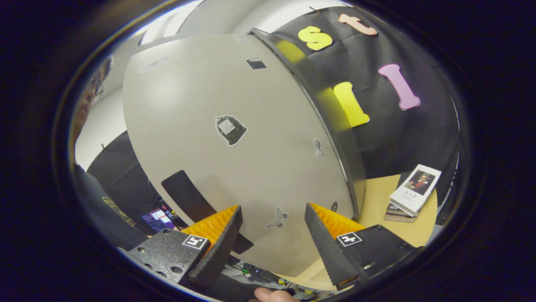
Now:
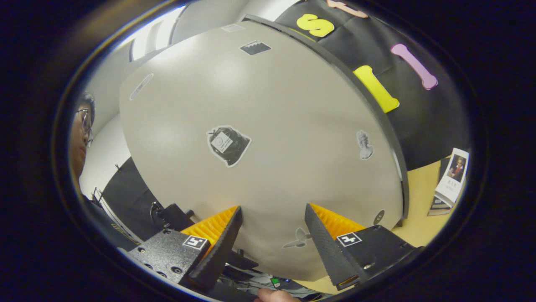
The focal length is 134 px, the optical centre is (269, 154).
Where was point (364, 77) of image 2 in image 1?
[340, 93]
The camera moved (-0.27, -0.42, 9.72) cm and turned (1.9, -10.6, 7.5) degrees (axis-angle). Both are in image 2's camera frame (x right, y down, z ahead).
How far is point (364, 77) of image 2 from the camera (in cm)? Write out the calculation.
Match in image 1: (340, 93)
Lens distortion: too large to triangulate
Estimated depth ≈ 38.6 cm
